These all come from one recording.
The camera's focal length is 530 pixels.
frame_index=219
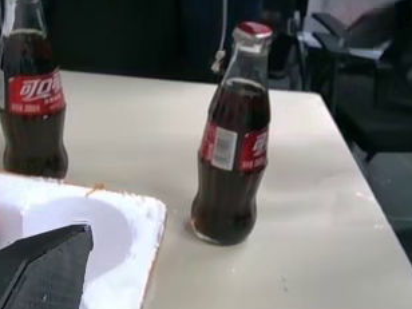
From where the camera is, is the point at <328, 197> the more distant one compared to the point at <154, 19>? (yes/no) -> no
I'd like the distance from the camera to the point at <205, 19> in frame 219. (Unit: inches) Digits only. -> 30.7
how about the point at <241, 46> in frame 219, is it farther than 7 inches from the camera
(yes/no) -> yes
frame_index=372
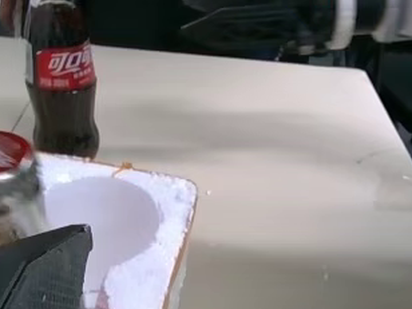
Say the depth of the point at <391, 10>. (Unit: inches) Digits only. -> 14.7
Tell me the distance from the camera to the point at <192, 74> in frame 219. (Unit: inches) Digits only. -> 32.5
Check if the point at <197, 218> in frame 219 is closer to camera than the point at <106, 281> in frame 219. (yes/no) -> no
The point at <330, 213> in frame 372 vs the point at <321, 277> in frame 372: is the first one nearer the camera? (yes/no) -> no
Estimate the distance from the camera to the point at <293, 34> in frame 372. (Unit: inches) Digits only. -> 14.5
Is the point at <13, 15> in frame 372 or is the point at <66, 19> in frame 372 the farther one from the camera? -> point at <13, 15> in frame 372
